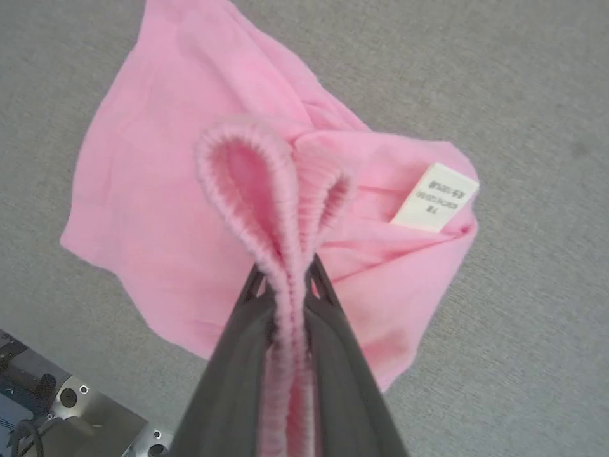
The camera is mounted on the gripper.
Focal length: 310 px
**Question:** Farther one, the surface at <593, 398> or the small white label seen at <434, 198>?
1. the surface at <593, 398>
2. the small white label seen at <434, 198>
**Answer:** 1

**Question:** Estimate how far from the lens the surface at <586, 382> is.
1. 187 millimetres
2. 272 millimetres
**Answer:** 1

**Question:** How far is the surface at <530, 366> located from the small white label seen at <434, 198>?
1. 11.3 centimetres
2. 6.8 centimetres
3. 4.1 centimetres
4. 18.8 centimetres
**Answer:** 1

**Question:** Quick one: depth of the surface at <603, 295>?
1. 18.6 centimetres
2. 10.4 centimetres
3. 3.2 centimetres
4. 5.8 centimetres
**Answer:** 1

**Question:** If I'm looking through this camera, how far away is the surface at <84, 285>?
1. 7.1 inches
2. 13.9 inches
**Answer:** 1

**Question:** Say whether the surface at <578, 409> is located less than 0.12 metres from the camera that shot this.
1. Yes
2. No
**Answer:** 2

